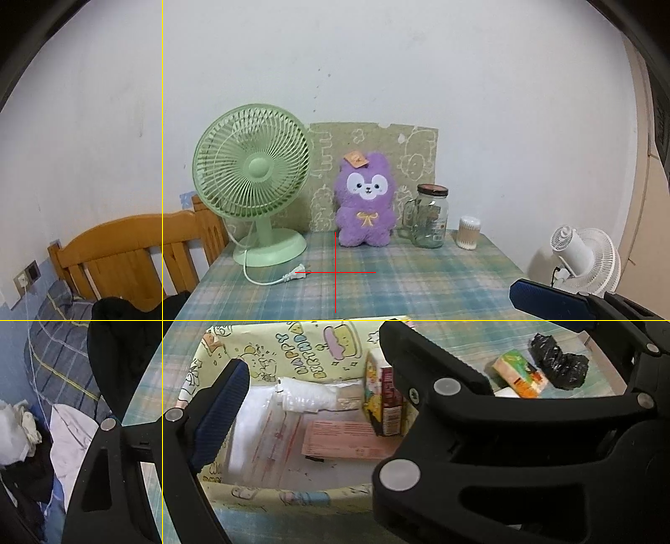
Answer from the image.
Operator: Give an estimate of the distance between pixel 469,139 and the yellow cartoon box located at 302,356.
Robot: 66 cm
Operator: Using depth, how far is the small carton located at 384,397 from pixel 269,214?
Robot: 40 cm
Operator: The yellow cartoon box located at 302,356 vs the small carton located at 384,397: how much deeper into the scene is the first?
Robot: 5 cm
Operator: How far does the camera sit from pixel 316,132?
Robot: 53 cm
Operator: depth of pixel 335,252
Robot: 56 cm
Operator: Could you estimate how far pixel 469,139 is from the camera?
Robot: 53 cm
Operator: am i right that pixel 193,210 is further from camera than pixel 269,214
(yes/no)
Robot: Yes
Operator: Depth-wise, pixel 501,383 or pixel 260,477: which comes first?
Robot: Pixel 260,477
